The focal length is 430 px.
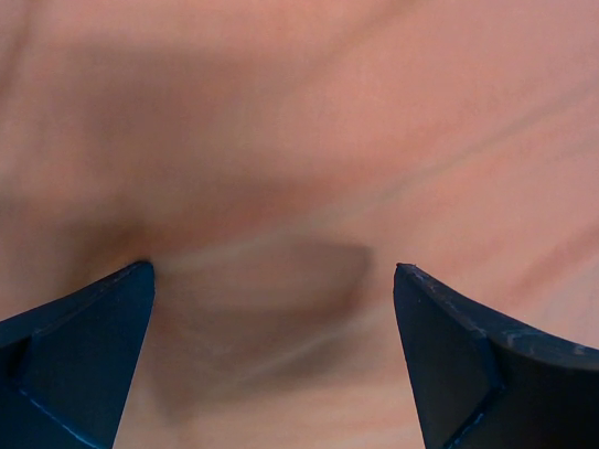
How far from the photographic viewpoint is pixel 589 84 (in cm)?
16.8

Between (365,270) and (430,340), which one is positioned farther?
(365,270)

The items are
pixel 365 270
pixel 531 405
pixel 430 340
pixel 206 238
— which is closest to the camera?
pixel 531 405

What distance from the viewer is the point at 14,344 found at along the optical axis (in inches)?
3.01

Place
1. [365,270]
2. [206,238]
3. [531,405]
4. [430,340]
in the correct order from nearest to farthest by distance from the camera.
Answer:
[531,405] < [430,340] < [206,238] < [365,270]

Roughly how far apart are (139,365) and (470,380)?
0.410 feet

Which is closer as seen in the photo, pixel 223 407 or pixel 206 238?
pixel 206 238

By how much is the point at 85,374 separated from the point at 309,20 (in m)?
0.118

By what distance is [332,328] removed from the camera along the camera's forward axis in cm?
18.1

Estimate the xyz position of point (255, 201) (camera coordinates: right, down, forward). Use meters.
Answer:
(-0.015, -0.008, 0.151)

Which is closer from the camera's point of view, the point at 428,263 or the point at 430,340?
the point at 430,340

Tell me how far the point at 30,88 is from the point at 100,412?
3.63 inches

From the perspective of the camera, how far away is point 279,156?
5.81 inches

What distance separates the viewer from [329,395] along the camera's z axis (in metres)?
0.194

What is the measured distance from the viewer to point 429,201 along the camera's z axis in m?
0.169

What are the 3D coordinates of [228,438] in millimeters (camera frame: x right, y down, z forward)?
(-31, 94, 189)

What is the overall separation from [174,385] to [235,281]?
2.02 inches

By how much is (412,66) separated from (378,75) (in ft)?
0.040

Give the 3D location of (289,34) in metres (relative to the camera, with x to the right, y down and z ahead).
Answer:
(-0.003, -0.059, 0.134)

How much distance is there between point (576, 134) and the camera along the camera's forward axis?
0.176 metres

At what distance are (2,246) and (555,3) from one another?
20.4 cm

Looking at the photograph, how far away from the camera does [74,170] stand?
13.2 cm

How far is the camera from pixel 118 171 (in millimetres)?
136
